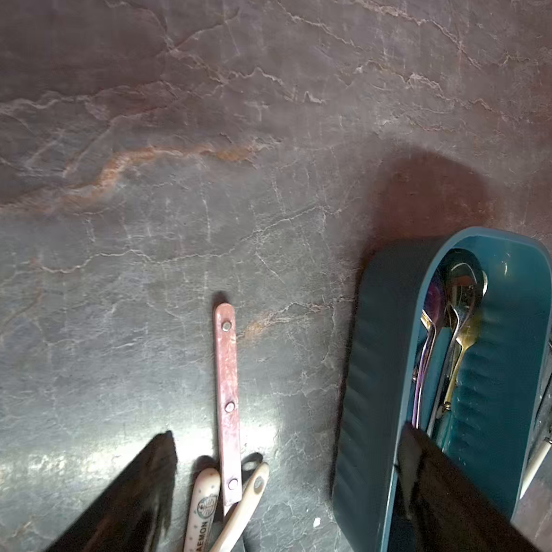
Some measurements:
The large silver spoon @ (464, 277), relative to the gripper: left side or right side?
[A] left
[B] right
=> [B]
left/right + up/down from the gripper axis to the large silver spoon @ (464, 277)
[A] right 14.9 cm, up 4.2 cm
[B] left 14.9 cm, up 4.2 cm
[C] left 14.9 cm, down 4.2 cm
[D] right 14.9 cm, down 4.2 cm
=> [D]
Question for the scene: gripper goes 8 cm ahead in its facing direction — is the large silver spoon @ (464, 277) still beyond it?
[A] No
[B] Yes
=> [B]
